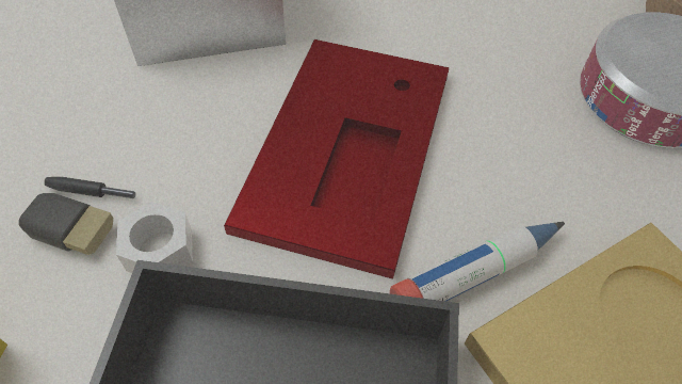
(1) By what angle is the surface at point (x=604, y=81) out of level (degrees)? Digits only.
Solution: 89
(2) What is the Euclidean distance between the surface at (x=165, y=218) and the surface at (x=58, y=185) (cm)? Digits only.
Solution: 6.9
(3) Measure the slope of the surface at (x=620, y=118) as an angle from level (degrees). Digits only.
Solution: 90
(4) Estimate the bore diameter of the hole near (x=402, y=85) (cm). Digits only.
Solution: 1.0
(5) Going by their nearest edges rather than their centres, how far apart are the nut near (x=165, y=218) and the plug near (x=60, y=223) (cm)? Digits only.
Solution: 0.9
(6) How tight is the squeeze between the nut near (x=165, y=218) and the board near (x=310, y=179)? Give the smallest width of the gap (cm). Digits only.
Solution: 1.7
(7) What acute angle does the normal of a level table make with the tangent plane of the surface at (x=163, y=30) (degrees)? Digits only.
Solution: 0
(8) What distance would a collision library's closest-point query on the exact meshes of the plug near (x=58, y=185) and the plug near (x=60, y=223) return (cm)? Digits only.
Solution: 0.6
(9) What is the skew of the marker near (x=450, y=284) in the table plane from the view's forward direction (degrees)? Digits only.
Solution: 61
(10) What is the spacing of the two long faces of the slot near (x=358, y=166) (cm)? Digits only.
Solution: 3.3
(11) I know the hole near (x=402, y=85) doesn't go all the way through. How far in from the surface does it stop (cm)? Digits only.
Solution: 0.5
